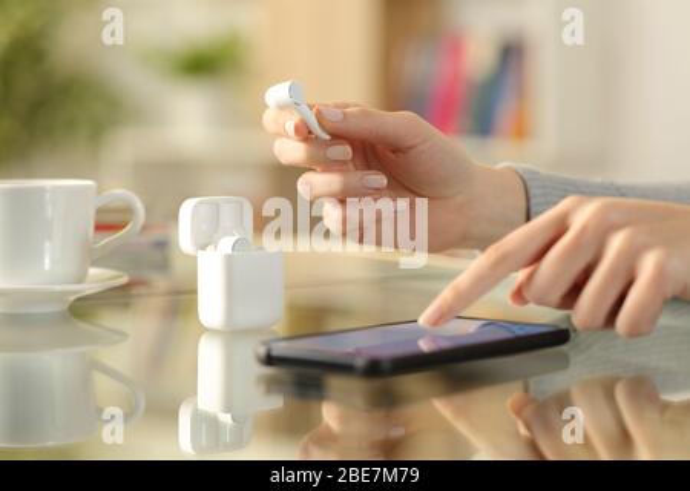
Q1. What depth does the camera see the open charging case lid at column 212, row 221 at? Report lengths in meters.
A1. About 0.912 m

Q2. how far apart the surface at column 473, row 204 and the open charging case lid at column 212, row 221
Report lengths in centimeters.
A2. About 24.4 cm

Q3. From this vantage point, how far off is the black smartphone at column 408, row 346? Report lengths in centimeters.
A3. About 75.0 cm

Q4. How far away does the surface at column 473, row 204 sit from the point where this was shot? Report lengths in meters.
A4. About 1.103 m

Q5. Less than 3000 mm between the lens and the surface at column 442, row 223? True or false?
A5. True

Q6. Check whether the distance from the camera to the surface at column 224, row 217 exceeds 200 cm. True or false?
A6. False

